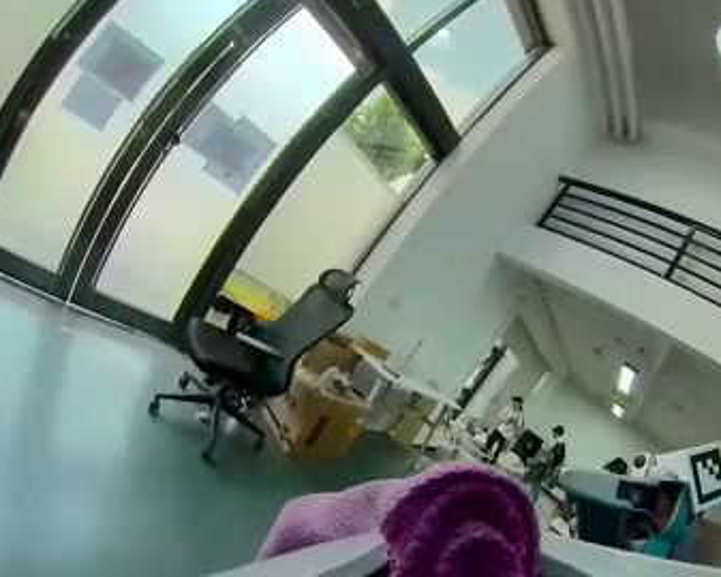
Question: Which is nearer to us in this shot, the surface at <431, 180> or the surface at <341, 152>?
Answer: the surface at <341, 152>

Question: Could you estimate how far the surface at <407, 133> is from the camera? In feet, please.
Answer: 9.2 ft

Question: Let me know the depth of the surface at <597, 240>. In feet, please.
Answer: 10.1 ft

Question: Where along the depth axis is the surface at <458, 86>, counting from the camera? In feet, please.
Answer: 9.4 ft

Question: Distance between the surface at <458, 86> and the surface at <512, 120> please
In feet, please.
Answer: 2.0 ft

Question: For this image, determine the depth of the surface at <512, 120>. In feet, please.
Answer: 9.6 ft

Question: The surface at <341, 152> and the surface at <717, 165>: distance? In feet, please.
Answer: 14.2 ft

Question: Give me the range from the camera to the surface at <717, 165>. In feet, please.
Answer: 8.2 ft

